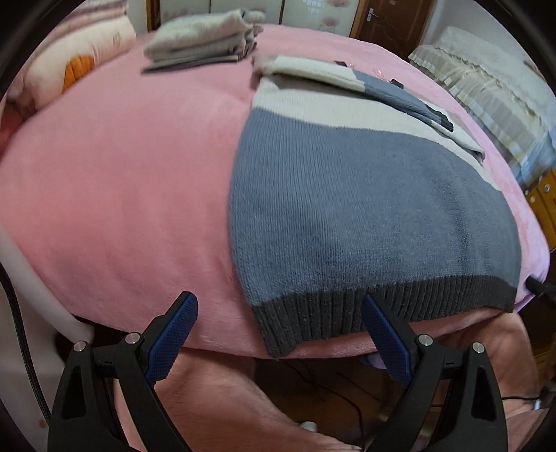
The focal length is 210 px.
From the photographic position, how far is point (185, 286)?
0.127 meters

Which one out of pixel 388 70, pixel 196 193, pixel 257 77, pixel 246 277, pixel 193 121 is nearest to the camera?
pixel 246 277

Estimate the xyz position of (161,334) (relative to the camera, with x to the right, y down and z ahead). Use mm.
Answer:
(-46, 39, 70)

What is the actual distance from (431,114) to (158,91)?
0.447 meters

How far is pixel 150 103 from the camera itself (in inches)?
7.35

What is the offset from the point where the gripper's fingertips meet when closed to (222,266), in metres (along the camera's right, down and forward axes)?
(-0.034, -0.015, 0.001)

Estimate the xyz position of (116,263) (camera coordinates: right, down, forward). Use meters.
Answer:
(-0.117, 0.020, 0.123)

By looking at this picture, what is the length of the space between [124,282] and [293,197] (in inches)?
5.27

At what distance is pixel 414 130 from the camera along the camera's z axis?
21.2 centimetres

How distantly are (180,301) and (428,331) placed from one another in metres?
0.195

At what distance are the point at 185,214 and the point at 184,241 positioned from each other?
0.065ft

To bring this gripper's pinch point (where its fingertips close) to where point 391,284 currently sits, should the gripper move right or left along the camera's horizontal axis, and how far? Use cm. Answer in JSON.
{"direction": "right", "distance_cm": 7.3}

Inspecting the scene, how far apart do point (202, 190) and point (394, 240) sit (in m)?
0.139

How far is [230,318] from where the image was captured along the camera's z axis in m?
0.127

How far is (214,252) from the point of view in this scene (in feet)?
0.437

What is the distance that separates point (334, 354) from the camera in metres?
0.135

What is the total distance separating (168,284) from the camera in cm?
12.5

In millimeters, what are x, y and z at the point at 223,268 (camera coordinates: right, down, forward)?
(-34, 21, 131)

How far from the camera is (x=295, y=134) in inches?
6.62

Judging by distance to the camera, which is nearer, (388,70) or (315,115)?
(315,115)

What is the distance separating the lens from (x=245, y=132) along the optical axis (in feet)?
0.530

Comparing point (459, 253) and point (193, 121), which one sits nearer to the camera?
point (459, 253)

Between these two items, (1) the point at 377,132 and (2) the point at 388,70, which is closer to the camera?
(1) the point at 377,132

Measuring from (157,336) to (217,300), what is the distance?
60mm

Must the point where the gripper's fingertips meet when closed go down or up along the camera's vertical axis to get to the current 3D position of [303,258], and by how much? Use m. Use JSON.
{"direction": "up", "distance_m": 0.022}

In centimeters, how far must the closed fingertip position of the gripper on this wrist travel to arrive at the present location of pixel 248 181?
7.5

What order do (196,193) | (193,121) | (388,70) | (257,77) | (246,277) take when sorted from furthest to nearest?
(388,70) → (257,77) → (193,121) → (196,193) → (246,277)
